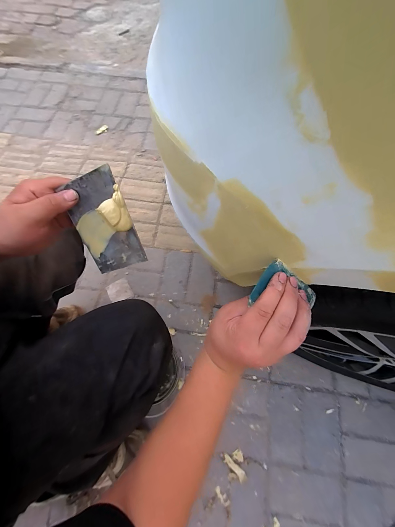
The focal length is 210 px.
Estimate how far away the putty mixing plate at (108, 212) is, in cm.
29.6
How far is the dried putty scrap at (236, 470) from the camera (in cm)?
56.6
